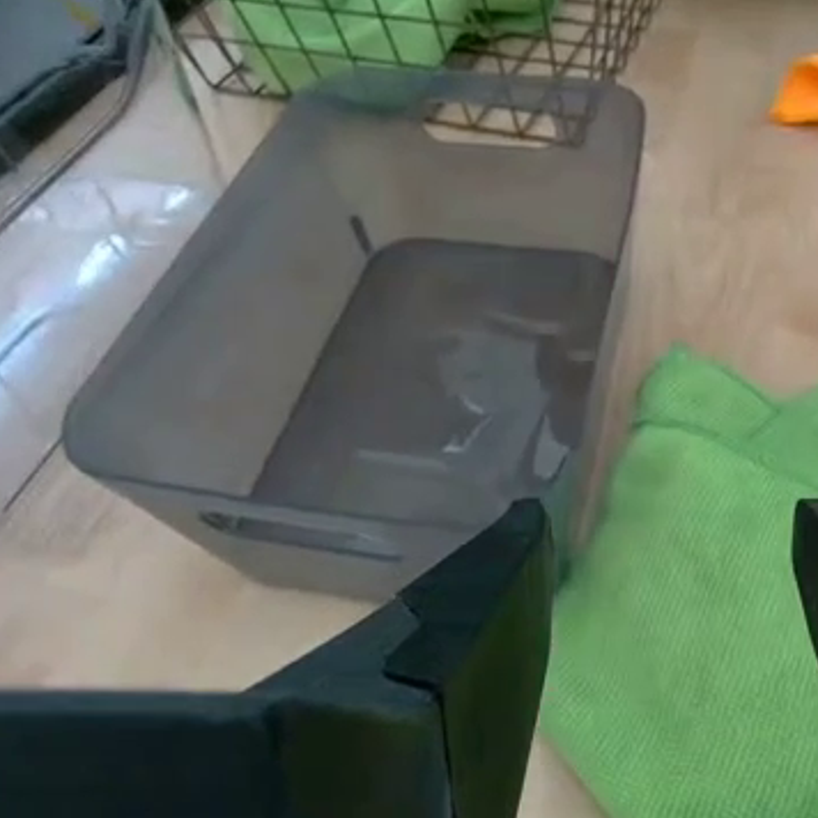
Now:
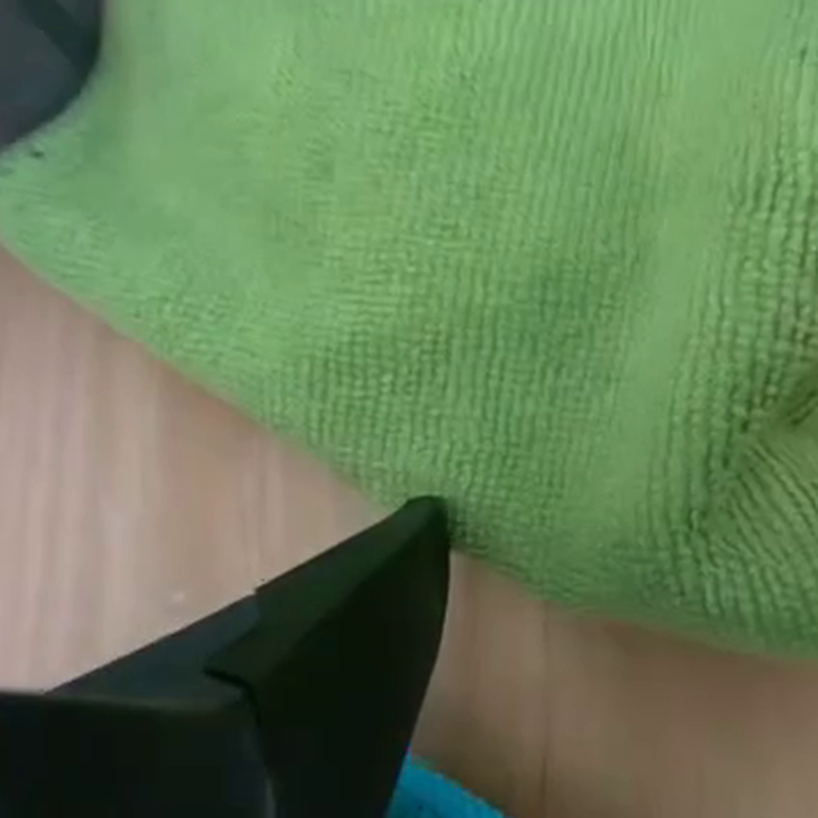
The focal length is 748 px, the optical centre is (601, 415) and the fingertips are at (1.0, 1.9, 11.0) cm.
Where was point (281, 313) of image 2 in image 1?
[654, 771]
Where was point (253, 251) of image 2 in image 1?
[645, 729]
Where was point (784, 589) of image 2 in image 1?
out of view
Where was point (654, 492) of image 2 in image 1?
out of view
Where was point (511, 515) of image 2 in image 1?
out of view
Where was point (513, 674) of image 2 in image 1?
out of view
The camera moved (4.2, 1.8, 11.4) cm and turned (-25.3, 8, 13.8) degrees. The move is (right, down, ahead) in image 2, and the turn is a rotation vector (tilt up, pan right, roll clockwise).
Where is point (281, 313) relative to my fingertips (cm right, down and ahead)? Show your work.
Match in image 1: (654, 771)
Lens distortion: small
Corrected for the turn = (654, 771) rotated by (25.3, -8, -13.8) degrees = (586, 410)
Disparity in x = 586 - 281 = 305 px
Pixels from centre = 586 - 601 = -15 px
Depth = (focal length * move right - pixels from centre * move ahead) / disparity = (748 * 4.2 - (-15) * 11.4) / 305 = (3141.6 - (-171)) / 305 = 3312.6 / 305 = 10.9 cm
Right of the camera = (x - centre x) * depth / focal length = (281 - 601) * 10.9 / 748 = -4.7 cm
Down from the camera = (y - centre y) * depth / focal length = (313 - 415) * 10.9 / 748 = -1.5 cm
From the fingertips = (right, down, depth) - fingertips = (-4.7, -1.5, 10.9) - (1.0, 1.9, 11.0) = (-5.7, -3.4, -0.1) cm
Would closing now pinch that exact spot? no
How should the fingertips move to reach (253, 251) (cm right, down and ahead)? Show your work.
Match in image 1: (645, 729)
Lens distortion: small
Corrected for the turn = (645, 729) rotated by (25.3, -8, -13.8) degrees = (570, 379)
Disparity in x = 570 - 253 = 317 px
Pixels from centre = 570 - 601 = -31 px
Depth = (focal length * move right - pixels from centre * move ahead) / disparity = (748 * 4.2 - (-31) * 11.4) / 317 = (3141.6 - (-353.4)) / 317 = 3495 / 317 = 11.0 cm
Right of the camera = (x - centre x) * depth / focal length = (253 - 601) * 11.0 / 748 = -5.1 cm
Down from the camera = (y - centre y) * depth / focal length = (251 - 415) * 11.0 / 748 = -2.4 cm
From the fingertips = (right, down, depth) - fingertips = (-5.1, -2.4, 11.0) - (1.0, 1.9, 11.0) = (-6.1, -4.3, 0.0) cm
Would closing now pinch that exact spot? no
